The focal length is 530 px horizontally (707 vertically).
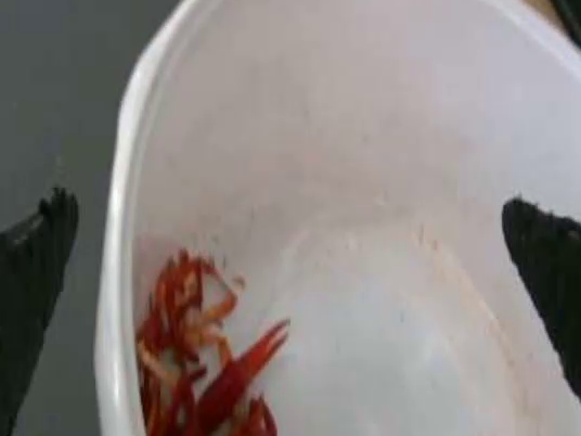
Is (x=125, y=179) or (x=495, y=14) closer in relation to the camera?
(x=125, y=179)

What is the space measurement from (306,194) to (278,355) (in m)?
0.061

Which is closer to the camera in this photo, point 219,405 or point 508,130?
point 219,405

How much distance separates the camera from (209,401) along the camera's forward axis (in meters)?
0.187

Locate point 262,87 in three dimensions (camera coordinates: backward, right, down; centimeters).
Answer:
(-20.5, -1.1, -3.8)

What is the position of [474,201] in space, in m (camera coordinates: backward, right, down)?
(-0.248, 0.084, -0.006)

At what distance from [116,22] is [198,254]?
0.104 meters

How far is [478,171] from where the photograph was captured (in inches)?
9.59

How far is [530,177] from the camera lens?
0.234 metres

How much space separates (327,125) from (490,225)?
0.271 ft

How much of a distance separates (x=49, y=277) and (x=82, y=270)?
0.091m

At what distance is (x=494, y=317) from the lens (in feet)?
0.826

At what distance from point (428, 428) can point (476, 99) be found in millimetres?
108

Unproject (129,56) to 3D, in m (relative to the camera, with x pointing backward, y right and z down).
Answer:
(-0.247, -0.078, -0.058)

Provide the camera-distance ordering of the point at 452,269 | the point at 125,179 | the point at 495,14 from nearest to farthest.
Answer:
the point at 125,179, the point at 495,14, the point at 452,269

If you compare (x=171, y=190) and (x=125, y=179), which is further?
(x=171, y=190)

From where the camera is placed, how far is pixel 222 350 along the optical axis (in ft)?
0.659

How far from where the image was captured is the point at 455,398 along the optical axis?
0.241m

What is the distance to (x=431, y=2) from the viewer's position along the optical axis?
0.715ft

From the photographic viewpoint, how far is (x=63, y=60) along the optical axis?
0.229m

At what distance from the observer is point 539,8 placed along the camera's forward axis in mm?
470

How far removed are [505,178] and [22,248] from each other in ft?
0.672

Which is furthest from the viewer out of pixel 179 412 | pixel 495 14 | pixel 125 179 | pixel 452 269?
pixel 452 269
